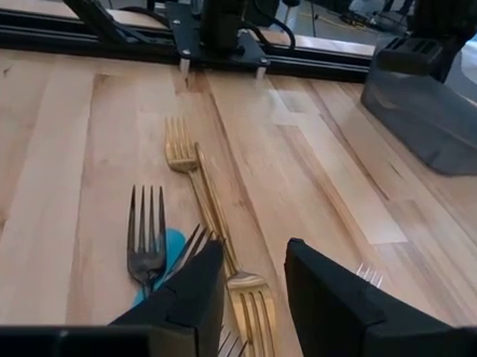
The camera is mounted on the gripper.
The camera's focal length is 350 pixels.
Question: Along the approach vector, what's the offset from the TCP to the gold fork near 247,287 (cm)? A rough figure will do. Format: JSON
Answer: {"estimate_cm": 9}

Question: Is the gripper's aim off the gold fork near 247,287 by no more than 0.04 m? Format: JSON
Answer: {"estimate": false}

